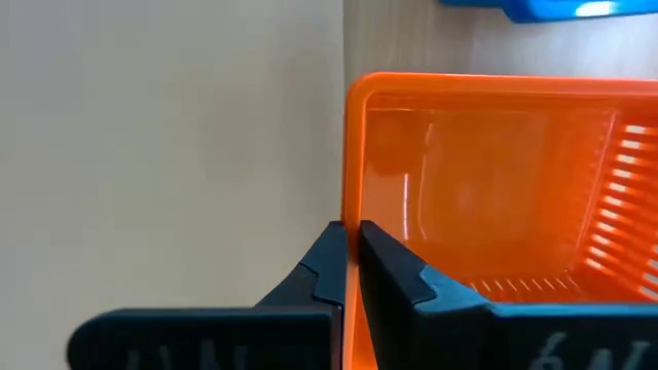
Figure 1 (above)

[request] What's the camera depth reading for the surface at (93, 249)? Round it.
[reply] 28 centimetres.
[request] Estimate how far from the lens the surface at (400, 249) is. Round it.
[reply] 9 centimetres.
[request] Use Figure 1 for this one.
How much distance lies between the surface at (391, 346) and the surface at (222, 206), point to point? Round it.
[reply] 25 centimetres.
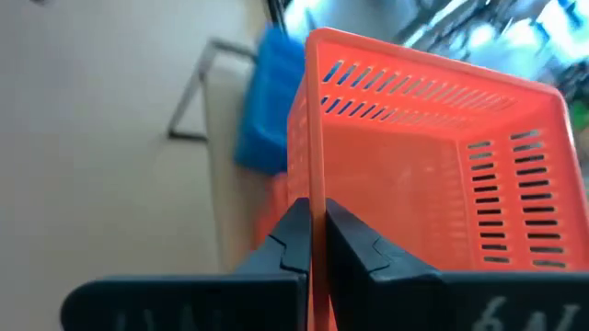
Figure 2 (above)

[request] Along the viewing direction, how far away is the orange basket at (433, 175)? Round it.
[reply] 20 centimetres.
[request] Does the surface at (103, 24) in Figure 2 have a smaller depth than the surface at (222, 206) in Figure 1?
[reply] Nope.
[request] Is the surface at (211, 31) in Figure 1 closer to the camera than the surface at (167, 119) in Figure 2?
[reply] Yep.
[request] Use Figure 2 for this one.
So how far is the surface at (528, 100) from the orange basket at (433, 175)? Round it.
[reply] 7 centimetres.
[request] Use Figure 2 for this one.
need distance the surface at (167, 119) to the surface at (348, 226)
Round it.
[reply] 38 centimetres.
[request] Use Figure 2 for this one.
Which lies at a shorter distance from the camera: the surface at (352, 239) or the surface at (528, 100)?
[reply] The surface at (352, 239).
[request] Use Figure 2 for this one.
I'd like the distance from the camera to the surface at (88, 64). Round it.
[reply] 38 centimetres.
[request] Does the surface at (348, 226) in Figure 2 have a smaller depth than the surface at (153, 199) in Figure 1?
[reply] Yep.
